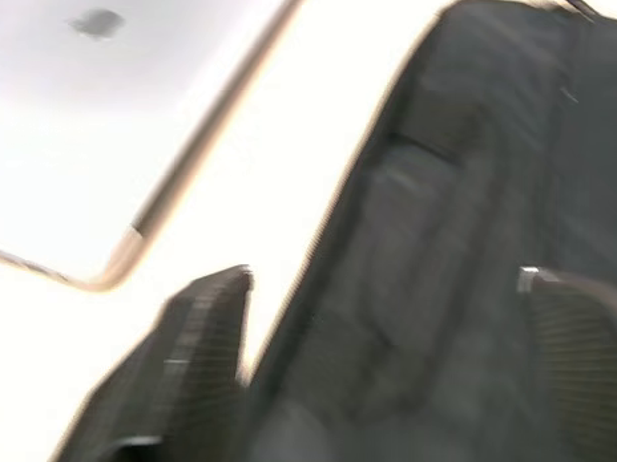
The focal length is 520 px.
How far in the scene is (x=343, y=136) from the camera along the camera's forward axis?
0.272 metres

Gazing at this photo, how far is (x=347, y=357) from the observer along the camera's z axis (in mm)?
200

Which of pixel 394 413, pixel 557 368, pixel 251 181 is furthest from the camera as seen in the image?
pixel 251 181

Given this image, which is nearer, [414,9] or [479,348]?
[479,348]

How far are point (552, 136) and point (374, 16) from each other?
142 millimetres

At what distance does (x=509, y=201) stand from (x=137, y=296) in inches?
6.80

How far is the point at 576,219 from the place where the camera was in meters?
0.226

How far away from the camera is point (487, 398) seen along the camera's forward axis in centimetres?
18.6

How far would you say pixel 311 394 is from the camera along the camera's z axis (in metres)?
0.194

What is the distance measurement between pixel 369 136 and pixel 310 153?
0.102ft

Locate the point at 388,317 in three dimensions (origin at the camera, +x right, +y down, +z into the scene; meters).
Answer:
(0.032, 0.035, 0.208)

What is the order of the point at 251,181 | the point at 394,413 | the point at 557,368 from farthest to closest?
the point at 251,181 > the point at 394,413 > the point at 557,368

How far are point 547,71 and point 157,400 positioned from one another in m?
0.289

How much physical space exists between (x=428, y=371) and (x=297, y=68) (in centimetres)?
19.5

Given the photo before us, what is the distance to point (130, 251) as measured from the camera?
0.245 m

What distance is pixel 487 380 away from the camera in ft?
0.624

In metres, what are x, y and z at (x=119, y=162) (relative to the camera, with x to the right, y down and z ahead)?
(-0.097, -0.035, 0.273)

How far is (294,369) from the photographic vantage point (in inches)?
7.93

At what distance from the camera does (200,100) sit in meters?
0.299

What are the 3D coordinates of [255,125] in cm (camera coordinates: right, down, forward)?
(-2.8, -5.7, 28.5)

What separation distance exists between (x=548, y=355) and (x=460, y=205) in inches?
5.95

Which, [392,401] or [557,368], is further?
[392,401]

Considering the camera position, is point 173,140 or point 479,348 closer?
point 479,348
